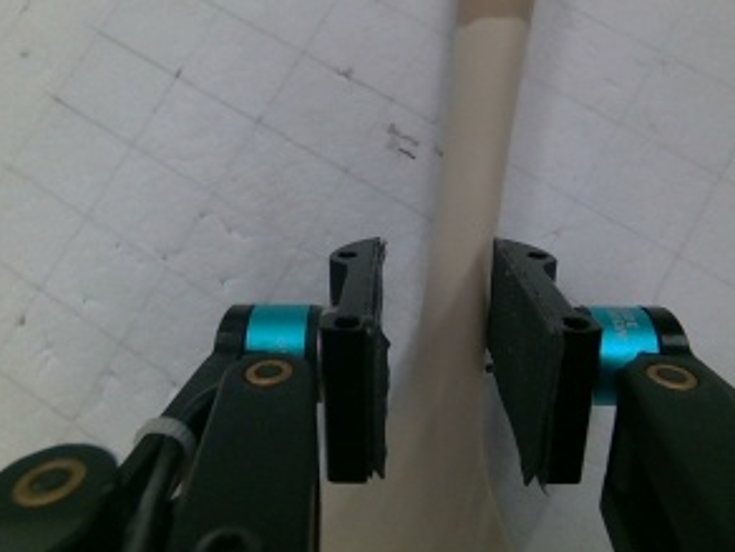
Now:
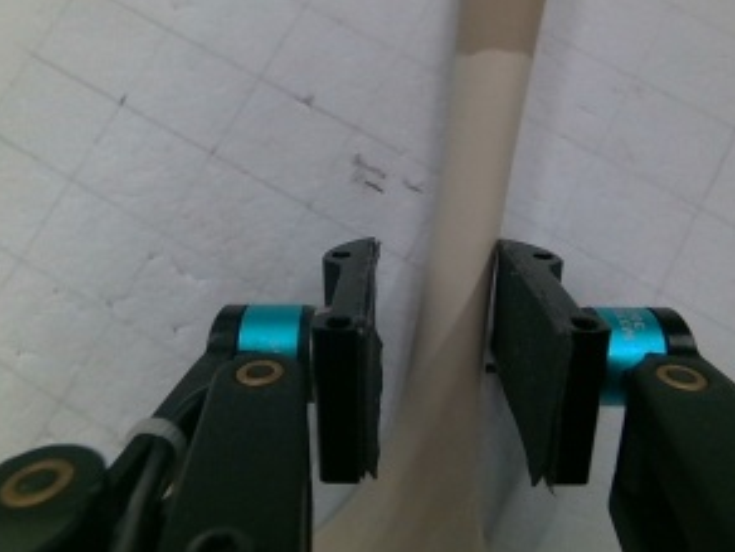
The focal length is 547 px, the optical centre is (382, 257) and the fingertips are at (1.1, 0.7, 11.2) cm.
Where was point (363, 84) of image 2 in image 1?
[398, 58]
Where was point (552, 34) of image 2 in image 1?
[581, 10]
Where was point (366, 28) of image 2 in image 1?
[402, 6]
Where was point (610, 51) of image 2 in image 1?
[636, 26]
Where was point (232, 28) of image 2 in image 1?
[278, 7]
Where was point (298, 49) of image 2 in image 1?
[338, 25]
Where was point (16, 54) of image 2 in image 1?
[84, 32]
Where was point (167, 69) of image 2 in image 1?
[218, 44]
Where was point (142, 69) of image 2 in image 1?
[196, 45]
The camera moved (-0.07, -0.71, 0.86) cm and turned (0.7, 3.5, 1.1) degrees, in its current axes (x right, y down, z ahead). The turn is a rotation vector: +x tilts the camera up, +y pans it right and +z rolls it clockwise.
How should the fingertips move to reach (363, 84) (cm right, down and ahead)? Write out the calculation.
Same point in image 1: (398, 58)
Lens distortion: small
Without the rotation = (398, 58) rotated by (-0.7, -3.5, -1.1) degrees = (361, 66)
Parallax in y = 66 - 84 = -18 px
Pixels from centre = 66 - 257 = -191 px
Depth = (focal length * move down - pixels from centre * move ahead) / parallax = (547 * (-0.71) - (-191) * 0.86) / (-18) = (-388.37 - (-164.26)) / (-18) = -224.11 / (-18) = 12.5 cm
Right of the camera = (x - centre x) * depth / focal length = (363 - 382) * 12.5 / 547 = -0.4 cm
Down from the camera = (y - centre y) * depth / focal length = (84 - 257) * 12.5 / 547 = -4.0 cm
Offset = (right, down, depth) - fingertips = (-0.4, -4.0, 12.5) - (1.1, 0.7, 11.2) = (-1.5, -4.7, 1.3) cm
Between the fingers? no
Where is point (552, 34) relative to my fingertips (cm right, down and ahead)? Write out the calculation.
Same point in image 1: (581, 10)
Lens distortion: small
Without the rotation = (581, 10) rotated by (-0.7, -3.5, -1.1) degrees = (538, 19)
Parallax in y = 19 - 34 = -15 px
Pixels from centre = 19 - 257 = -238 px
Depth = (focal length * move down - pixels from centre * move ahead) / parallax = (547 * (-0.71) - (-238) * 0.86) / (-15) = (-388.37 - (-204.68)) / (-15) = -183.69 / (-15) = 12.2 cm
Right of the camera = (x - centre x) * depth / focal length = (552 - 382) * 12.2 / 547 = 3.8 cm
Down from the camera = (y - centre y) * depth / focal length = (34 - 257) * 12.2 / 547 = -5.0 cm
Offset = (right, down, depth) - fingertips = (3.8, -5.0, 12.2) - (1.1, 0.7, 11.2) = (2.7, -5.7, 1.0) cm
Between the fingers? no
